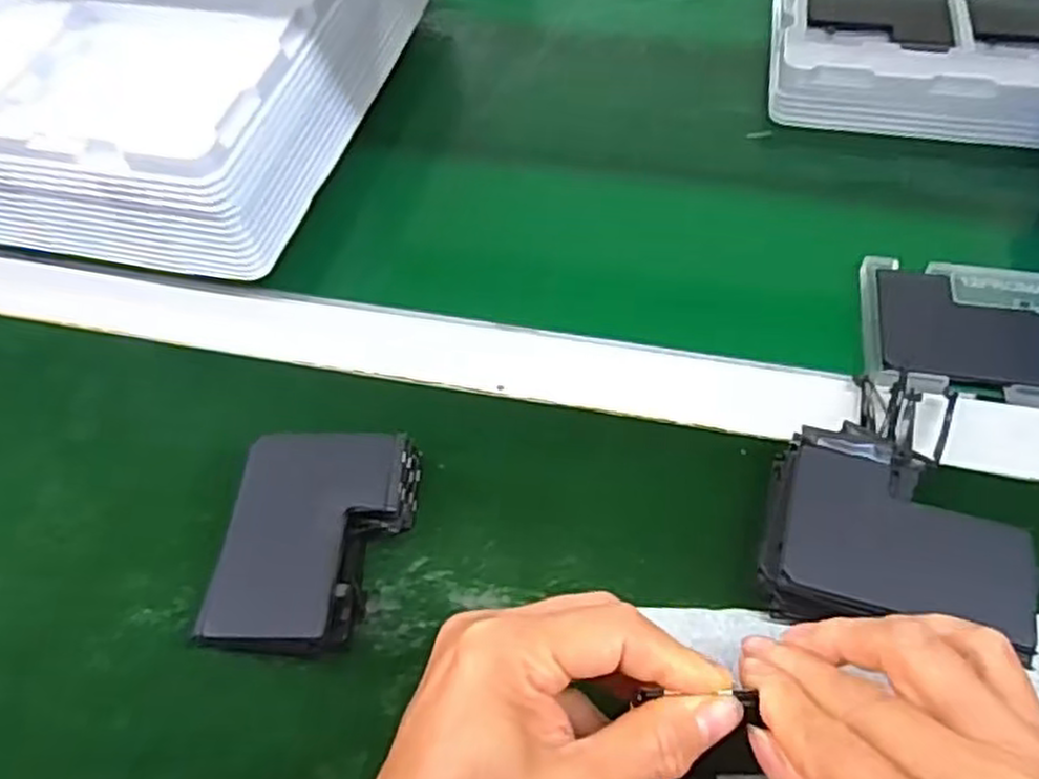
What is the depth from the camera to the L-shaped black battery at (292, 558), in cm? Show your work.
Edges: (196, 641), (410, 441)
Actual size across the line of sight: about 12.1 cm
Size in pixels = sqrt((410 - 196)^2 + (641 - 441)^2) = 293 px
Focal length: about 780 px
Distance from the camera = focal length * actual size / size in pixels = 780 * 12.1 / 293 = 32.2 cm
